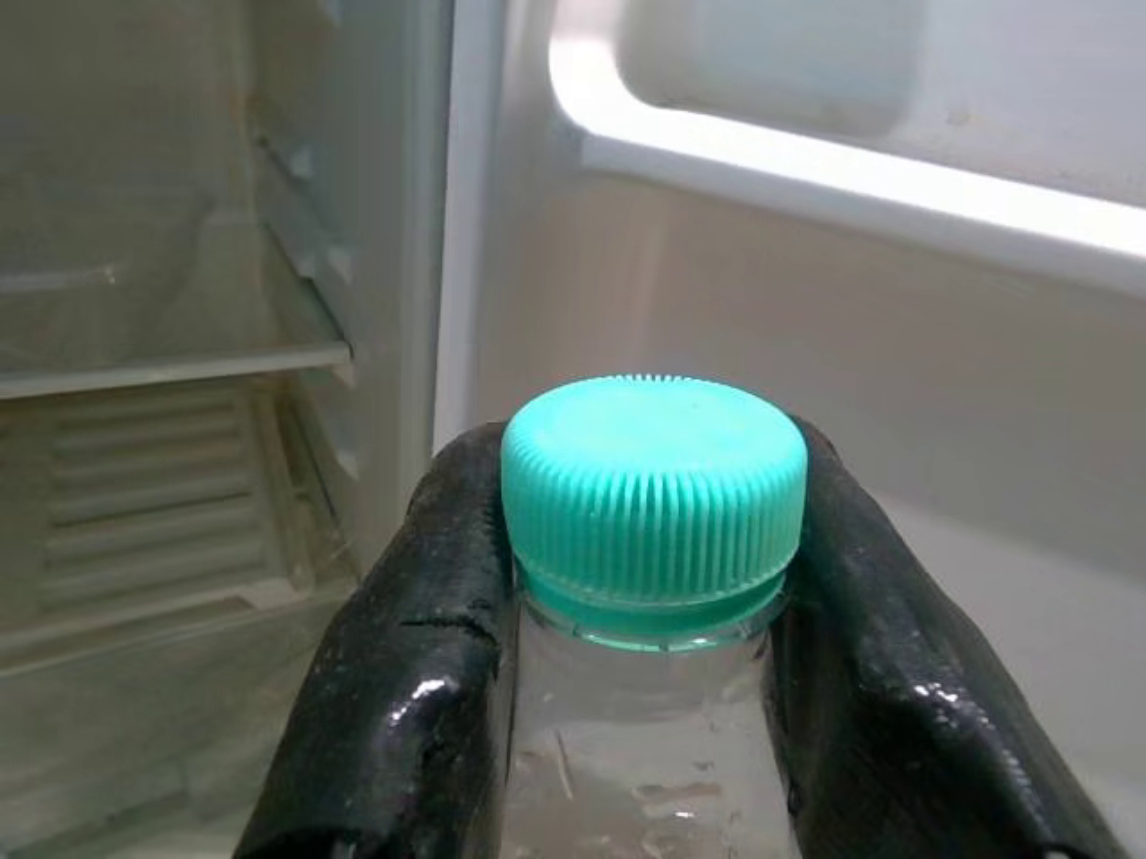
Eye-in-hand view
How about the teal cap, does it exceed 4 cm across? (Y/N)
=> N
